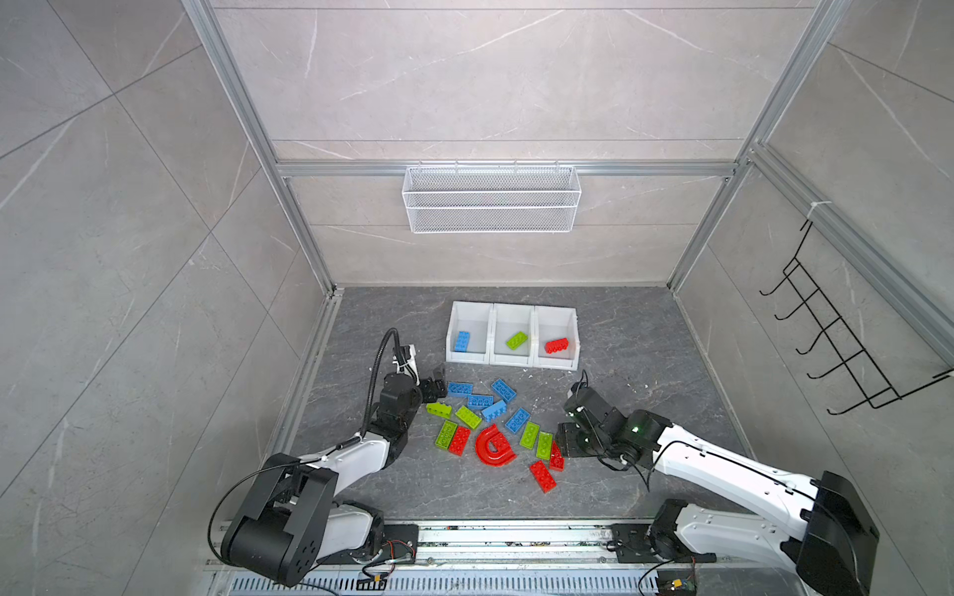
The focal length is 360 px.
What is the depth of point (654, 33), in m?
0.73
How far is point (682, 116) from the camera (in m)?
0.86
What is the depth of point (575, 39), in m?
0.74
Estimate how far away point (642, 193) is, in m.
1.01
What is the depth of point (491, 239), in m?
1.12
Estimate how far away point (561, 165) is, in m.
0.92
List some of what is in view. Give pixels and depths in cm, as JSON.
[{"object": "blue lego brick near bin", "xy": [462, 341], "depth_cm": 106.9}, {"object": "red lego brick", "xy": [546, 483], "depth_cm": 81.7}, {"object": "green lego brick", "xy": [516, 341], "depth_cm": 107.4}, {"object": "blue lego brick", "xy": [507, 392], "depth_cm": 95.6}, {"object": "green lego brick", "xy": [444, 435], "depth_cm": 89.0}, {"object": "black wire hook rack", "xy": [861, 375], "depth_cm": 65.9}]
